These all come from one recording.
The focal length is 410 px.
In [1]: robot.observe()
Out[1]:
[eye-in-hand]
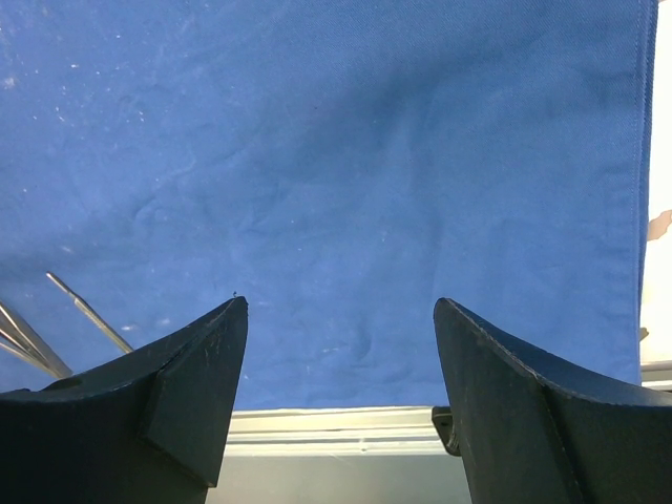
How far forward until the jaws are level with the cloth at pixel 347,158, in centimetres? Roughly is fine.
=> Approx. 10 centimetres.
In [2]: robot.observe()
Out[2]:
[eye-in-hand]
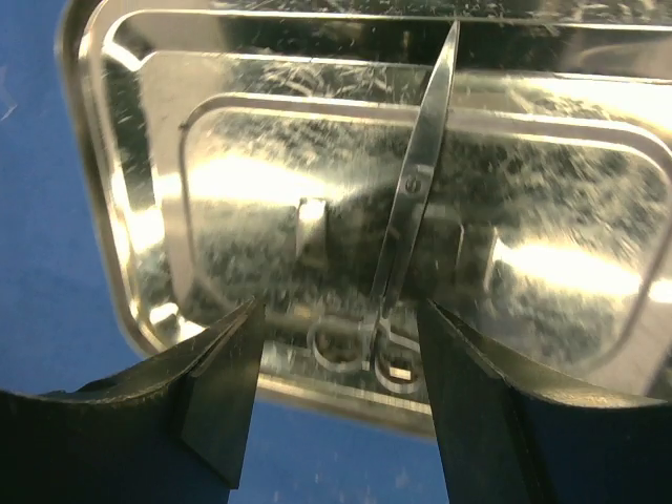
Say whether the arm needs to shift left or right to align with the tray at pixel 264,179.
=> For the tray at pixel 264,179, it's left.
